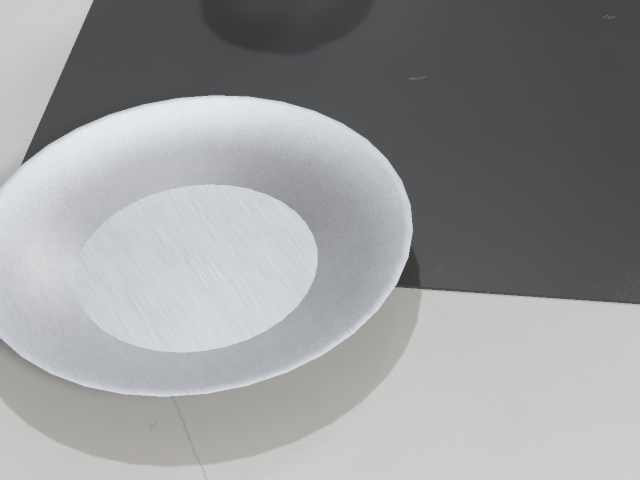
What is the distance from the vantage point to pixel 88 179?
685 mm

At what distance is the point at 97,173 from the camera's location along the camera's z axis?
0.687 metres

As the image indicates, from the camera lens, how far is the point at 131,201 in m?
0.685

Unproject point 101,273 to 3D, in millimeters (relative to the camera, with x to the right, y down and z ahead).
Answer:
(-73, 11, 660)

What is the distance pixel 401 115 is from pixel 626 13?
10.3 centimetres

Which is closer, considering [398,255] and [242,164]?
[398,255]

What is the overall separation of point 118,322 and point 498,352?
124 mm

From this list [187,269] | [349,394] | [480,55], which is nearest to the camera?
[349,394]

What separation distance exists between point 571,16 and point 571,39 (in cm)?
1.5

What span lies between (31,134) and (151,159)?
5.9 cm

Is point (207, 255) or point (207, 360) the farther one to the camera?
point (207, 255)

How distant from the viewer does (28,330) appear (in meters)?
0.626

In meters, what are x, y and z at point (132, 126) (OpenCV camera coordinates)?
(-0.066, -0.040, 0.697)

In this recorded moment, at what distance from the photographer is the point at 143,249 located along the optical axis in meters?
0.667

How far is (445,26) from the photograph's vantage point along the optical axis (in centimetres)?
75.4

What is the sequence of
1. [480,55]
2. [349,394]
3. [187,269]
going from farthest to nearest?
[480,55] > [187,269] > [349,394]

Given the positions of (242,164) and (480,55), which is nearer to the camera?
(242,164)

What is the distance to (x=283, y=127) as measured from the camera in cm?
69.2

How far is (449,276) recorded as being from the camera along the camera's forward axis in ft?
2.138

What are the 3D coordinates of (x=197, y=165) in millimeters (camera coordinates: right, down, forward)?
(-43, -26, 692)

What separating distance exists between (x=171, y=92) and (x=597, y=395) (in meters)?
0.216

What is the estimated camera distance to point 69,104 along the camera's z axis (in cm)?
73.5

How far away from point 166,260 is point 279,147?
60mm
